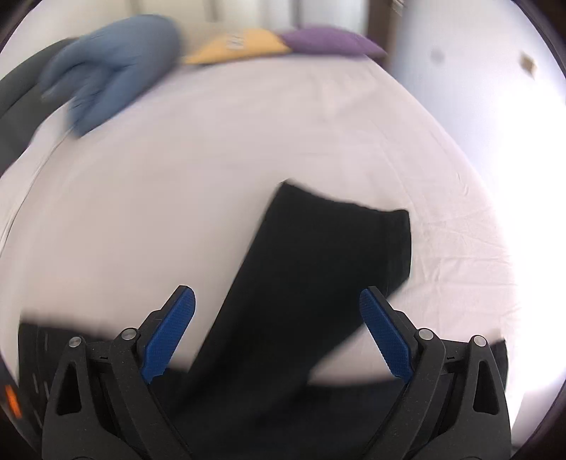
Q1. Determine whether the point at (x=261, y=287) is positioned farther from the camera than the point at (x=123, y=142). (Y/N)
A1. N.

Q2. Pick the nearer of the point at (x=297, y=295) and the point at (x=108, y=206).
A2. The point at (x=297, y=295).

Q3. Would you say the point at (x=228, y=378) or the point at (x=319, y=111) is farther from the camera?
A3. The point at (x=319, y=111).

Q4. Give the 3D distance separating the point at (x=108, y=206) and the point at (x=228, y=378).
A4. 38 cm.

